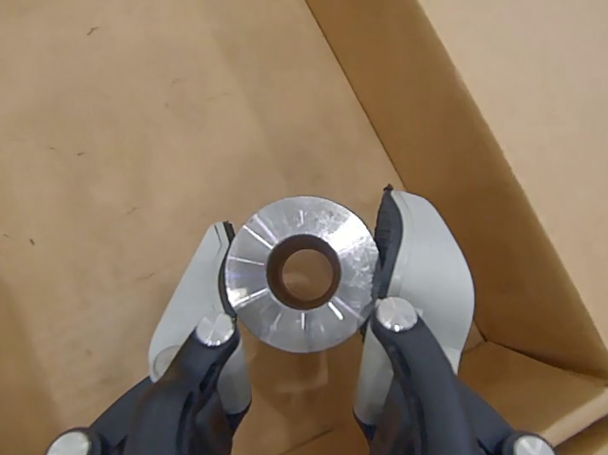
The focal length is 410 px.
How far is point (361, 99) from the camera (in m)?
0.17
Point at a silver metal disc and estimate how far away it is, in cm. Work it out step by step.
Pixel: (286, 227)
Edge pixels: (291, 351), (308, 196)
Size in the image = sqrt((308 - 291)^2 + (351 - 196)^2) = 156 px
Actual size: about 4.1 cm
Distance from the camera = focal length * actual size / size in the image = 410 * 4.1 / 156 = 10.8 cm
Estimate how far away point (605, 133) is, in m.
0.13
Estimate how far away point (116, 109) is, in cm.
17.4
